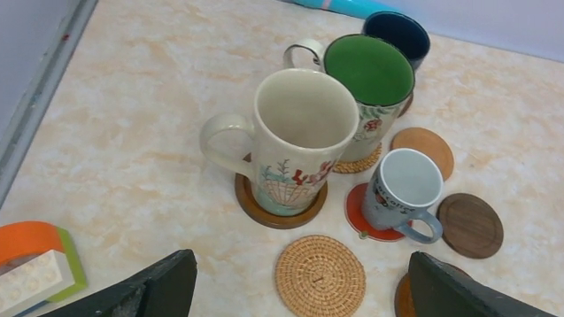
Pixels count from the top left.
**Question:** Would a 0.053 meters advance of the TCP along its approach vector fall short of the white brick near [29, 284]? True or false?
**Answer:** true

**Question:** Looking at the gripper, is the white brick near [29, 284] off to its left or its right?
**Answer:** left

